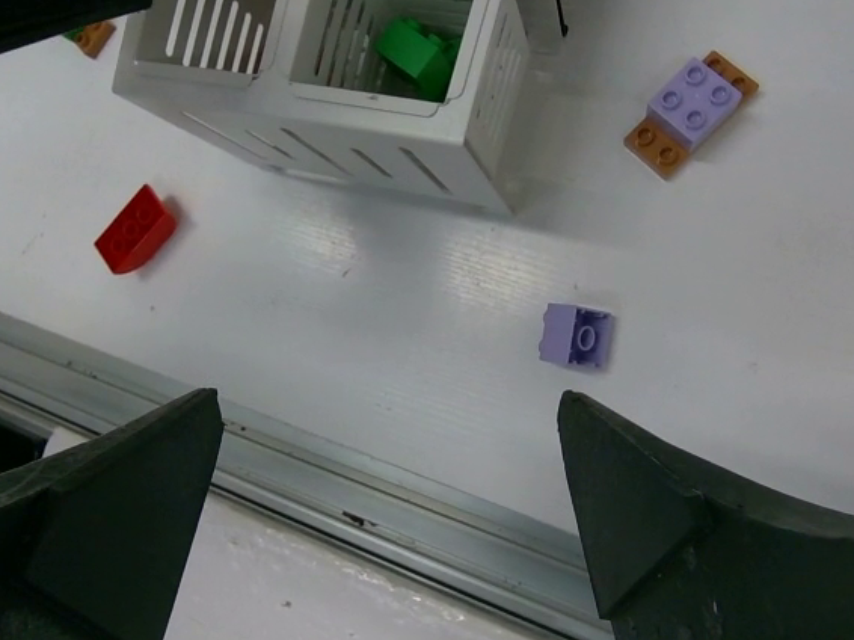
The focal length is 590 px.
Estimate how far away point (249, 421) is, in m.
0.414
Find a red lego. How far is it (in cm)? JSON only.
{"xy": [144, 227], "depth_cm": 42.3}
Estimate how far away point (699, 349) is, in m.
0.318
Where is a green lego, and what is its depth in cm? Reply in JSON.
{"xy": [408, 47], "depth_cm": 30.2}
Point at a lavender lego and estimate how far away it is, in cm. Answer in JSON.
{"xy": [696, 100], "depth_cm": 29.6}
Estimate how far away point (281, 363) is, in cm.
40.4
